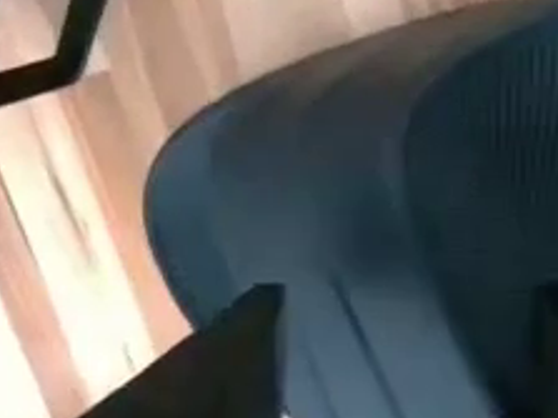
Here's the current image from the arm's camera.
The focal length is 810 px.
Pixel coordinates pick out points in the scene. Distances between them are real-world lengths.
Between the spot at x=6, y=186 and the spot at x=176, y=381, the distance is 250 millimeters.
The actual distance between the spot at x=534, y=66 and the spot at x=461, y=148 is close to 16 millimeters.
The estimated depth of the spot at x=6, y=186 from the camera is 307 millimeters.
Looking through the camera, the spot at x=366, y=304 is about 131 millimeters away.
Of the spot at x=31, y=406 and the spot at x=136, y=276, the camera is farther from the spot at x=31, y=406.
The range from the camera to the spot at x=176, y=381 is 76 millimeters.
